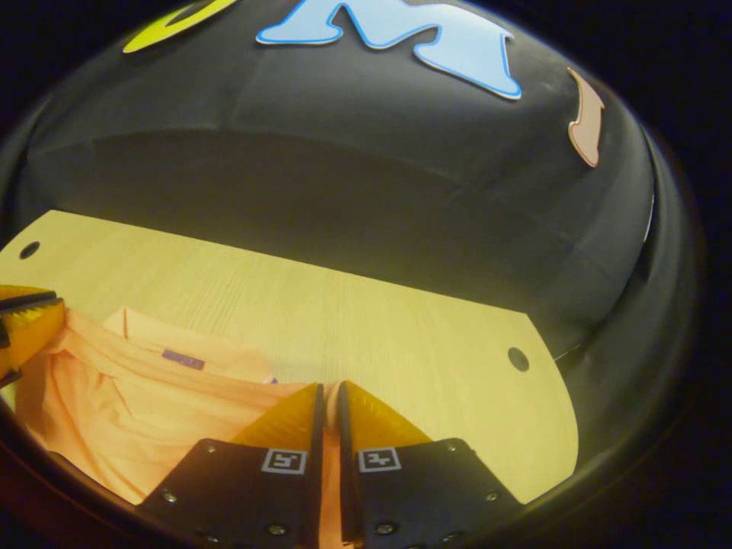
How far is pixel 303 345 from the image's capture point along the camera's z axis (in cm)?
21.5

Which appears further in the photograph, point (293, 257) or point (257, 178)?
point (293, 257)

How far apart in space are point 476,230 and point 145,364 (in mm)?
426

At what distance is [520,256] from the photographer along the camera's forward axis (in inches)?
14.29

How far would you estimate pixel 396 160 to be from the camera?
0.845 feet

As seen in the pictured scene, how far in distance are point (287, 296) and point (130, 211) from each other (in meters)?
0.31

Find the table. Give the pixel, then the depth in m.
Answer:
(375, 320), 0.280 m

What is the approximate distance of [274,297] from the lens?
25.2 centimetres

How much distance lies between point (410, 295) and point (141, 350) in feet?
1.10

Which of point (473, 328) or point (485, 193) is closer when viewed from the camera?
point (485, 193)

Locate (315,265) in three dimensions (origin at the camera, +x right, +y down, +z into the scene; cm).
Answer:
(-6.9, -1.4, 32.8)

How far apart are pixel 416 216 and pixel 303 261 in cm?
16.8

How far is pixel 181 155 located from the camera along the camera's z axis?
0.672 ft

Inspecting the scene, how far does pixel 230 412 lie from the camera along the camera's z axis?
0.13 meters

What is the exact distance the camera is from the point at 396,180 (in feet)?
0.90

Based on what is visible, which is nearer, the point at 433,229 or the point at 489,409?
the point at 489,409

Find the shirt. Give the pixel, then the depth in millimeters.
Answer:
(146,404), 97 millimeters

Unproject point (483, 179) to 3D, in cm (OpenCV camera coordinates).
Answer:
(16.4, -14.4, 27.9)

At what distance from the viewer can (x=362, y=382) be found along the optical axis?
0.667 feet
